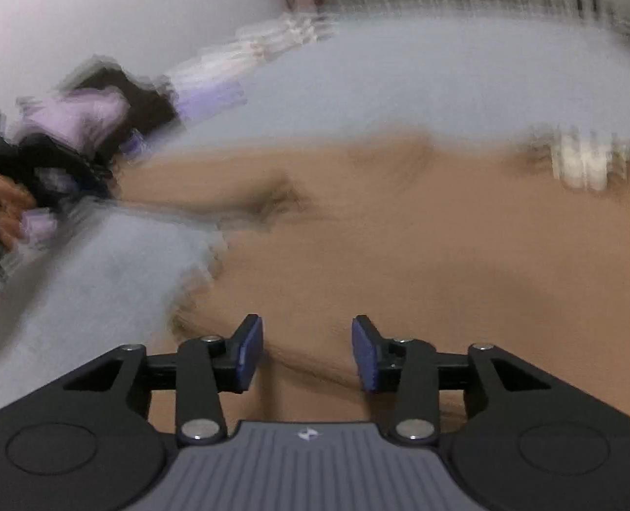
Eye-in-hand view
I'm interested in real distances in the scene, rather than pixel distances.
The point at (344, 411) and the point at (609, 303) are 15 cm apart.
From the lens, the point at (344, 411) is about 15 cm away.
Looking through the camera, the point at (609, 303) is about 14 cm away.
From where the picture was taken, the point at (228, 307) is about 21 cm away.
Of the point at (449, 383) and the point at (324, 351), the one farther from the camera is the point at (324, 351).
The range from the camera to the point at (466, 179) is 26 cm.
